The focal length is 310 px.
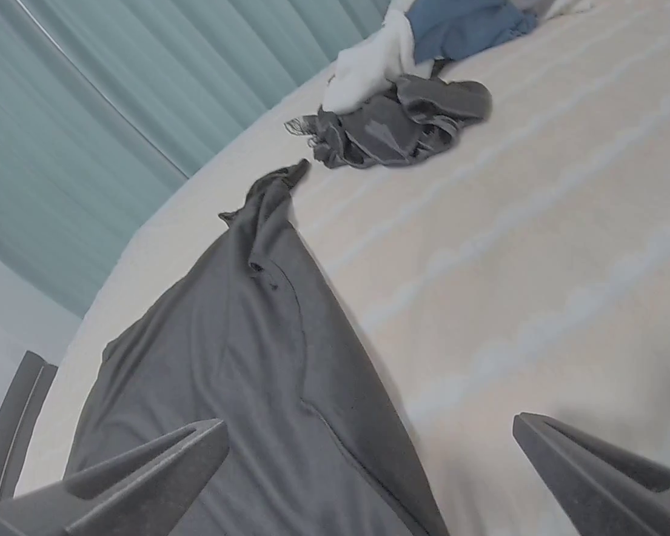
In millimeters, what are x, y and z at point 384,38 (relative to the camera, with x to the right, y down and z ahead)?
(59, -293, 343)

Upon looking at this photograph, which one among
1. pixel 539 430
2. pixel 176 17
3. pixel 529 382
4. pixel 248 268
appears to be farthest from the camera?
pixel 176 17

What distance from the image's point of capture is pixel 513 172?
206 mm

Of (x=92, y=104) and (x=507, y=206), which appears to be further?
(x=92, y=104)

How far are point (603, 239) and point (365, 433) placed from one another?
16.4 cm

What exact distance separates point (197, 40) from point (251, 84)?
34.6 centimetres

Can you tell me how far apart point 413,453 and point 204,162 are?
1.806 m

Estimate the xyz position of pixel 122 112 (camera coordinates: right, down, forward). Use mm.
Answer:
(-1132, -805, 1380)

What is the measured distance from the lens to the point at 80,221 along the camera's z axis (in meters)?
1.720

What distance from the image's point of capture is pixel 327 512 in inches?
5.32

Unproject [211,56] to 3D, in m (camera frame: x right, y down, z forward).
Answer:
(-0.612, -1.011, 1.298)

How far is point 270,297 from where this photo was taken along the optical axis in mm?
292

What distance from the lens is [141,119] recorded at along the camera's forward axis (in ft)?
4.676

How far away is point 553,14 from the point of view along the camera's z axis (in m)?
0.314

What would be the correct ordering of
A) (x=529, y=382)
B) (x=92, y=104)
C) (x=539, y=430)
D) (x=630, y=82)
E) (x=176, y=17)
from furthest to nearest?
(x=92, y=104)
(x=176, y=17)
(x=630, y=82)
(x=529, y=382)
(x=539, y=430)

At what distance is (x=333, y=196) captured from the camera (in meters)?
0.350

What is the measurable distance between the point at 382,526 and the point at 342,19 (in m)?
1.739

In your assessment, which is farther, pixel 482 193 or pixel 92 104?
pixel 92 104

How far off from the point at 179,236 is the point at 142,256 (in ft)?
1.047

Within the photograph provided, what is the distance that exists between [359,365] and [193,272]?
0.351m

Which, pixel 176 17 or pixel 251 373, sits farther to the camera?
pixel 176 17

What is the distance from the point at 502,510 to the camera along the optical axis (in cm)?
9.6

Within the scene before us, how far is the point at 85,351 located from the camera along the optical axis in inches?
28.35
